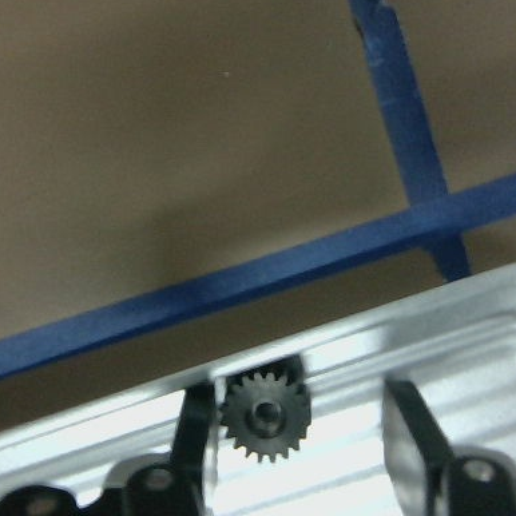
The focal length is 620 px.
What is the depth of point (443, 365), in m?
0.157
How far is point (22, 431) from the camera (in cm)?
16.3
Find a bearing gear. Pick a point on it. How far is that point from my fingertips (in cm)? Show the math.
Where the fingertips would meet: at (298, 419), depth: about 16.0 cm
Bearing gear: at (266, 415), depth: about 14.9 cm
Ahead = object depth - fingertip depth = 14.9 - 16.0 = -1.1 cm
Right of the fingertips: about -0.8 cm
Down from the fingertips: about -0.5 cm
Total distance = sqrt(ahead^2 + right^2 + down^2) = sqrt((-1.1)^2 + (-0.8)^2 + (-0.5)^2) = 1.4 cm
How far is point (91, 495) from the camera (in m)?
0.165
